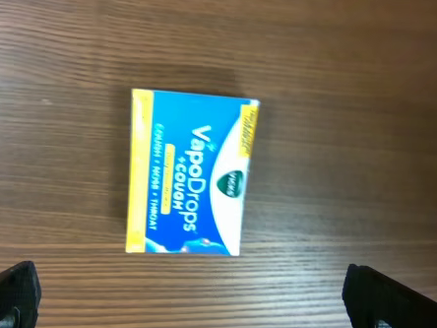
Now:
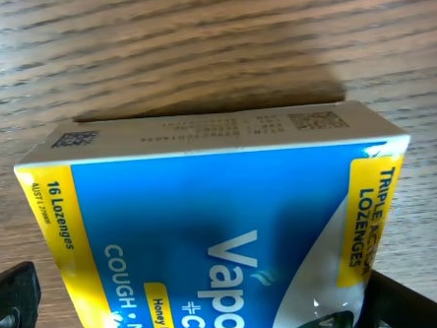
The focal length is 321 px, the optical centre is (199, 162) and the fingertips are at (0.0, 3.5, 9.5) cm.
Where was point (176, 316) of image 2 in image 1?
[175, 163]
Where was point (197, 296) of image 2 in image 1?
[184, 153]
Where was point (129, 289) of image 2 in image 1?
[160, 146]
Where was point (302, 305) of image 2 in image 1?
[223, 164]
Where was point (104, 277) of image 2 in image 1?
[152, 139]
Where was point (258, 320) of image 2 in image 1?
[207, 170]
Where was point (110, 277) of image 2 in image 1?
[154, 139]
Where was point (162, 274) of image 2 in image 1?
[174, 140]
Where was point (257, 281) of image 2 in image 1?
[208, 149]
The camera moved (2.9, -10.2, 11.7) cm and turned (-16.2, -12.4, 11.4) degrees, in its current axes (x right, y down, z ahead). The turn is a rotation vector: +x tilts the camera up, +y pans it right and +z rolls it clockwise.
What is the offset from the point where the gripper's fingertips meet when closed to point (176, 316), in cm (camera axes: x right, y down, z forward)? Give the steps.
In image 1: (175, 163)
Lens distortion: small
Corrected for the turn = (175, 163) rotated by (16.2, 12.4, -11.4) degrees = (237, 68)
Shift in y = 68 - 316 = -248 px
Pixels from centre = 68 - 162 = -94 px
Depth = (focal length * move down - pixels from centre * move ahead) / shift = (321 * (-10.2) - (-94) * 11.7) / (-248) = (-3274.2 - (-1099.8)) / (-248) = -2174.4 / (-248) = 8.8 cm
Right of the camera = (x - centre x) * depth / focal length = (176 - 199) * 8.8 / 321 = -0.6 cm
Down from the camera = (y - centre y) * depth / focal length = (316 - 162) * 8.8 / 321 = 4.2 cm
Offset = (right, down, depth) - fingertips = (-0.6, 4.2, 8.8) - (0.0, 3.5, 9.5) = (-0.6, 0.7, -0.7) cm
Is that point where the fingertips would close? yes
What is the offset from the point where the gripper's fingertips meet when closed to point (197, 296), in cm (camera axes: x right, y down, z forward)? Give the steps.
In image 1: (184, 153)
Lens distortion: small
Corrected for the turn = (184, 153) rotated by (16.2, 12.4, -11.4) degrees = (244, 55)
Shift in y = 55 - 296 = -241 px
Pixels from centre = 55 - 162 = -107 px
Depth = (focal length * move down - pixels from centre * move ahead) / shift = (321 * (-10.2) - (-107) * 11.7) / (-241) = (-3274.2 - (-1251.9)) / (-241) = -2022.3 / (-241) = 8.4 cm
Right of the camera = (x - centre x) * depth / focal length = (197 - 199) * 8.4 / 321 = -0.1 cm
Down from the camera = (y - centre y) * depth / focal length = (296 - 162) * 8.4 / 321 = 3.5 cm
Offset = (right, down, depth) - fingertips = (-0.1, 3.5, 8.4) - (0.0, 3.5, 9.5) = (-0.1, 0.0, -1.1) cm
Is that point where the fingertips would close? yes
